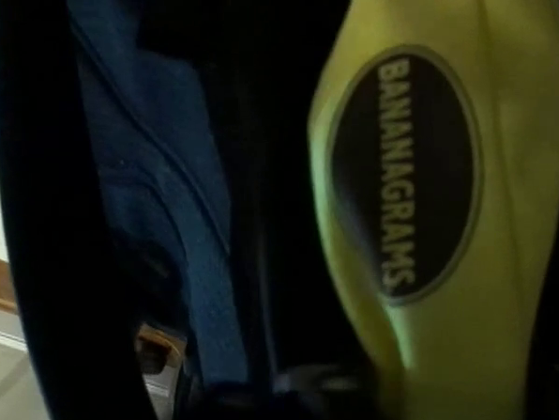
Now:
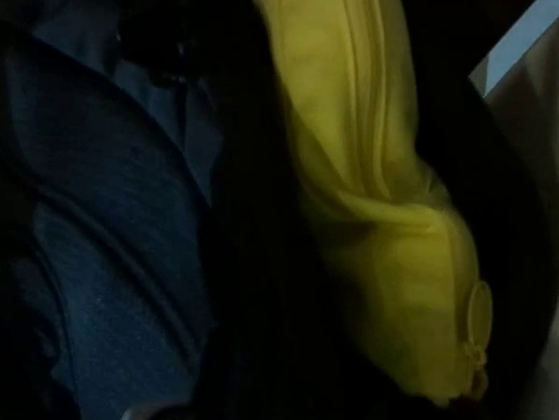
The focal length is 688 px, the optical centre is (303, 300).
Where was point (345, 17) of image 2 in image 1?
out of view
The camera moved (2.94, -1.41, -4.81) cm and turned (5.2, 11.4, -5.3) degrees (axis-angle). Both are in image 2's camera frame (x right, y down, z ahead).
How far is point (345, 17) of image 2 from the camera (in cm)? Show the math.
Match in image 1: out of view, so can't triangulate
Depth by eye ≈ 23.8 cm
